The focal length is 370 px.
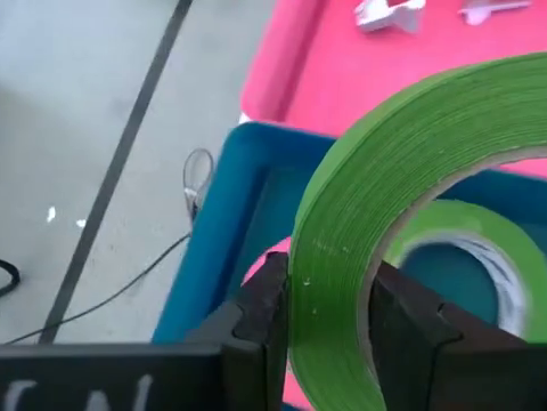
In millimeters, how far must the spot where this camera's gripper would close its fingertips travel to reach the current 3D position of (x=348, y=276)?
23

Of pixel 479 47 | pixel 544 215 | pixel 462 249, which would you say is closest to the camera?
pixel 544 215

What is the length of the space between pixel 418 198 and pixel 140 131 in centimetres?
156.8

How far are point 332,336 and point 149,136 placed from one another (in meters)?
1.520

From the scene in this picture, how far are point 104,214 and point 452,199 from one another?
57.30 inches

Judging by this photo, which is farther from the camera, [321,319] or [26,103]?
[26,103]

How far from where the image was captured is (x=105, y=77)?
5.442 feet

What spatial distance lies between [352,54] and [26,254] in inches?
66.03

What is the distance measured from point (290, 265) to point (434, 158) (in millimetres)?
40

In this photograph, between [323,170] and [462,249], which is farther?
[462,249]

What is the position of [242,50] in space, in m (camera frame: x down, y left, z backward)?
(-0.603, 0.121, -1.452)

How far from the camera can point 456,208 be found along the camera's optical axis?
0.732 feet

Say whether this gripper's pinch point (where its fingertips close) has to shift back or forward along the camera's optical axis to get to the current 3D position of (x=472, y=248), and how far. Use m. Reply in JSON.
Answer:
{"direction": "forward", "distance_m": 0.122}

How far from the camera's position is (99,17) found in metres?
1.773

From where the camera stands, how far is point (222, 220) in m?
0.274

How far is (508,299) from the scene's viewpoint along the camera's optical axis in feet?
0.719

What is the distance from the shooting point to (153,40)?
1.615 m

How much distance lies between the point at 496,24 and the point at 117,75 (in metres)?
1.648

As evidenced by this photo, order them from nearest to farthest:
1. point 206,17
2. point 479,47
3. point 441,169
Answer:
point 441,169
point 479,47
point 206,17

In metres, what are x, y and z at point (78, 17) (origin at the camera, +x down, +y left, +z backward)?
(-0.904, 0.940, -1.825)

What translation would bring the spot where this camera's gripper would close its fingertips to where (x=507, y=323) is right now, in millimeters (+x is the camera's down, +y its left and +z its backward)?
(53, -129, -109)

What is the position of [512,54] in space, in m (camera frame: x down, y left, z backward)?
(-0.117, -0.185, -0.275)

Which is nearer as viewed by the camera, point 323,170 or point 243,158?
point 323,170

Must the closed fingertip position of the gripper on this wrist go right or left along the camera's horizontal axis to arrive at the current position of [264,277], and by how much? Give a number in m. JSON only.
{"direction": "left", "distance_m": 0.018}

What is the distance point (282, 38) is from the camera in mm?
299

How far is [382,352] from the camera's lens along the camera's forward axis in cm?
8.2

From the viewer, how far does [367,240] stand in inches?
3.25
